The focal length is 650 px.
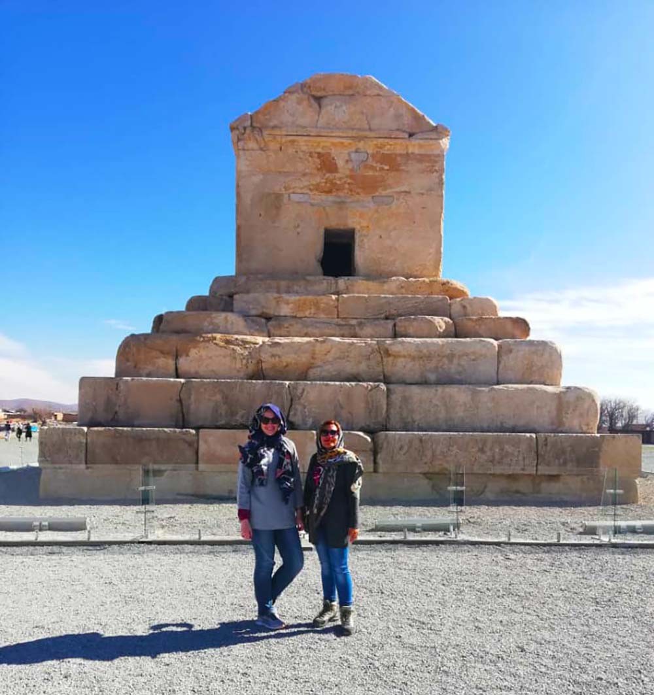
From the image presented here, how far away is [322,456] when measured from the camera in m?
4.04

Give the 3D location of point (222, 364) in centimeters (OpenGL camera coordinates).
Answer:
(-137, -22, -857)

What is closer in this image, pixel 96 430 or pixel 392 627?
pixel 392 627

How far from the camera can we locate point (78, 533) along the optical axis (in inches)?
239

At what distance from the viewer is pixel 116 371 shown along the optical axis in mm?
8742

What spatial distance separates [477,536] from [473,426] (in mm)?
2424

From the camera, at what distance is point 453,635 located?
3.69 m

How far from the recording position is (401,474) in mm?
7590

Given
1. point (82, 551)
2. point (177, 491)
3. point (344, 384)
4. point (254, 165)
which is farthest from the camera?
point (254, 165)

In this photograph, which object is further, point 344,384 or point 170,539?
point 344,384

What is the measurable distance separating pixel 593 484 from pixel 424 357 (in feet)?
8.48

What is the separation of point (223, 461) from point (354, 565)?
3.33m

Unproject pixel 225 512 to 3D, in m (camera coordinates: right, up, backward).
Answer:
(-1.08, -1.76, -6.94)

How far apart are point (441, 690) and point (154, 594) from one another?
2207mm

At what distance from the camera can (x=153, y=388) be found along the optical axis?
831 cm

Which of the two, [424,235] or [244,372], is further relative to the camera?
[424,235]

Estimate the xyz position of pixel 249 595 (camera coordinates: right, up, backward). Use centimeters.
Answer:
(-53, -169, -444)

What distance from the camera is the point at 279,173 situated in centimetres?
1038

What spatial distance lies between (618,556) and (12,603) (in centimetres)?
474

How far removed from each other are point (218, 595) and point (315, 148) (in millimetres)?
7615

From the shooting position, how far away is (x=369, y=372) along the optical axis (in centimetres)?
866

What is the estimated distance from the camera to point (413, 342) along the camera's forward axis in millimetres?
8742

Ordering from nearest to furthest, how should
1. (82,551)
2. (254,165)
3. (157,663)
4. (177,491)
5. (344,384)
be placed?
(157,663)
(82,551)
(177,491)
(344,384)
(254,165)
